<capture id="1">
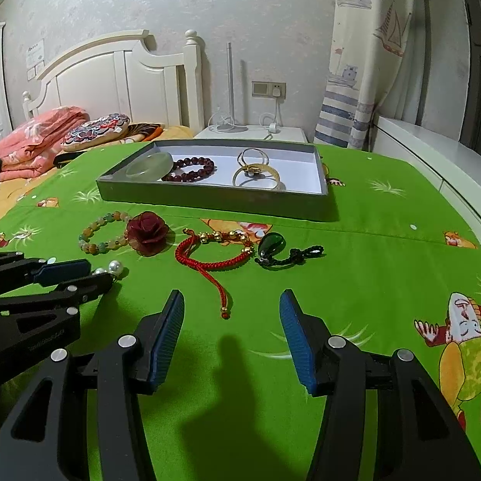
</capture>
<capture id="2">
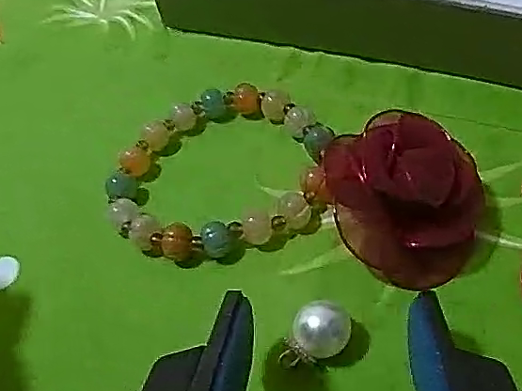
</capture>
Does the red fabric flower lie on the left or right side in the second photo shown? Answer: right
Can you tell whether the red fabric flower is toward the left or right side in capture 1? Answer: left
